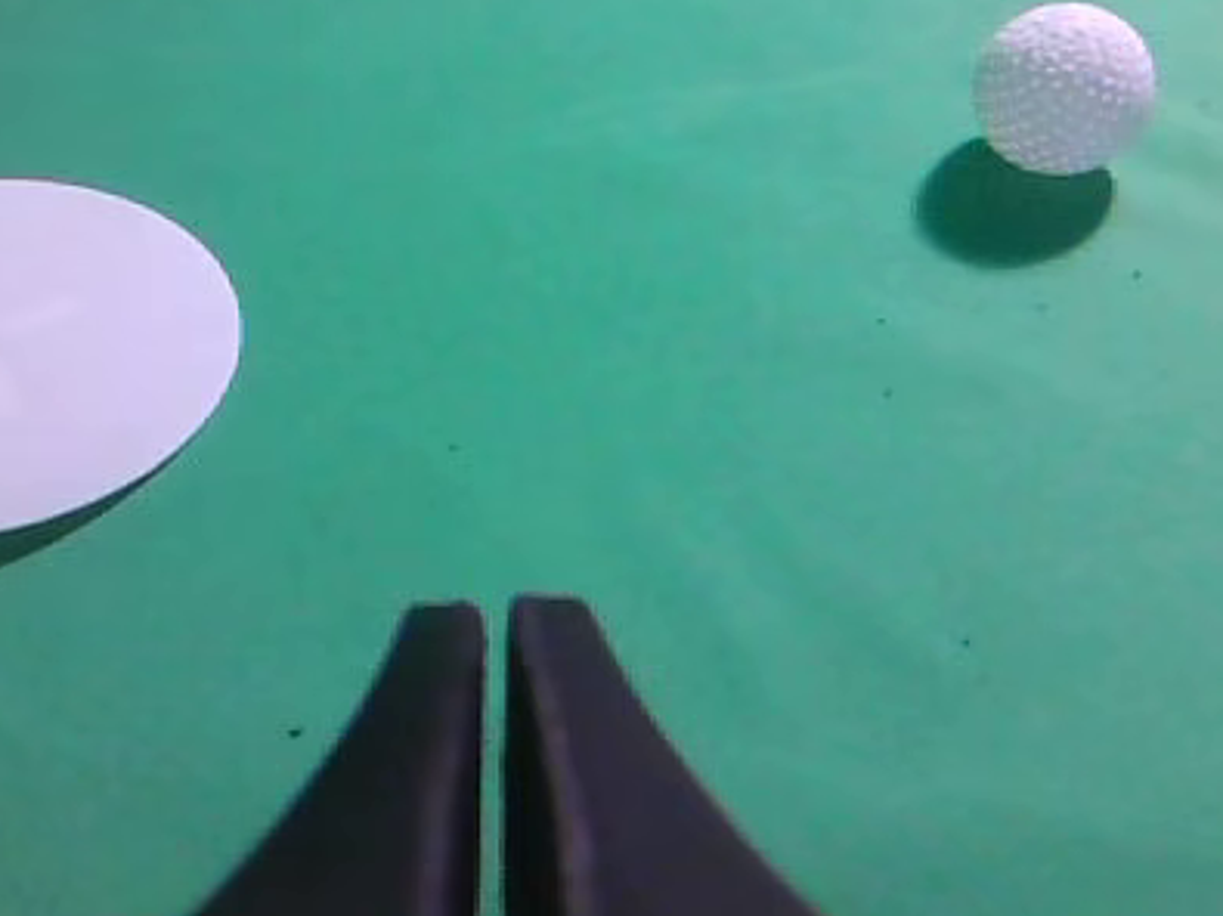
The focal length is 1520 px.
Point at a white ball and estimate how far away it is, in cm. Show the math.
Position in the image: (1063, 75)
Endpoints: (1065, 4), (1065, 174)
Size in pixels = 174 - 4 = 170 px
Actual size ≈ 3.9 cm
Depth = focal length × actual size / size in pixels = 1520 × 3.9 / 170 = 34.9 cm
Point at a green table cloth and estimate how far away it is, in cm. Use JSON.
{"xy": [540, 20], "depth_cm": 44.7}
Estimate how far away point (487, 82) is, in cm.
42.3
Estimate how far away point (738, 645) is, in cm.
27.3
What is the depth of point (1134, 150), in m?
0.375
